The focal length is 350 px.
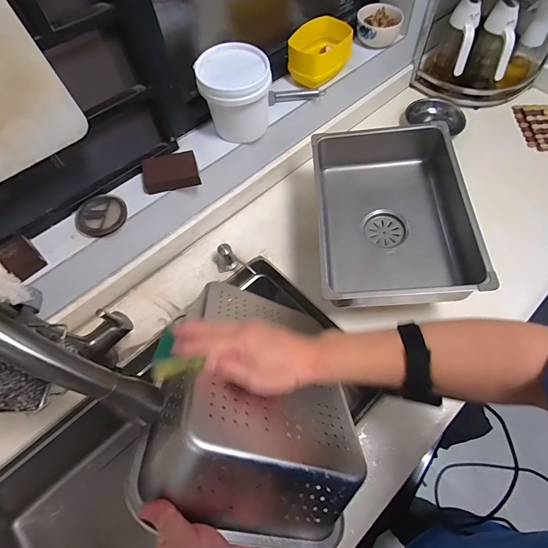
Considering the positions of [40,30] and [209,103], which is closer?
[40,30]

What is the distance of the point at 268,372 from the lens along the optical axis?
0.37 meters

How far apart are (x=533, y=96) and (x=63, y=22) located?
1.04m

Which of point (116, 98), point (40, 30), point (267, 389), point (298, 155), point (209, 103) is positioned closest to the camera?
point (267, 389)

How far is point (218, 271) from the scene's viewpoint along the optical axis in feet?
2.37

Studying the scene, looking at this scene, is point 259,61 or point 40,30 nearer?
point 40,30

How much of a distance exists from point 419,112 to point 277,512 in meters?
0.90

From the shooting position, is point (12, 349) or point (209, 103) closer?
point (12, 349)

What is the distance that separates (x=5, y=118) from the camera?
0.43 metres

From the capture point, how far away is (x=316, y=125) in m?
0.79

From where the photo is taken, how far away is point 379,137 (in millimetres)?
669

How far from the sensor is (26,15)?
42.3cm

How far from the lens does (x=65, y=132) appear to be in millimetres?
481

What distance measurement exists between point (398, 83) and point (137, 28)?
667mm

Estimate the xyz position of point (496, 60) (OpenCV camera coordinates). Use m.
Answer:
(0.518, -0.495, 0.778)

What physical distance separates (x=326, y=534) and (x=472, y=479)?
3.314 ft

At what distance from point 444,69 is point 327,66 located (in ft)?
1.21

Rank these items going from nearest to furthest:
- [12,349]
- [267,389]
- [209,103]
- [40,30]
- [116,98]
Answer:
1. [12,349]
2. [267,389]
3. [40,30]
4. [116,98]
5. [209,103]

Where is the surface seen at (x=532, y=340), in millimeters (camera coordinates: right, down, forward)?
(234, 61, 300)

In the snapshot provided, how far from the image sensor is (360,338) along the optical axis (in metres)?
0.38

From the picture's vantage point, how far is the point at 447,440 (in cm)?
115.6

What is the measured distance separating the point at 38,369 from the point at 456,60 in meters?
1.00

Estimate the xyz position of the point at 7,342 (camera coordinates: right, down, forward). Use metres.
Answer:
(-0.199, 0.051, 0.273)
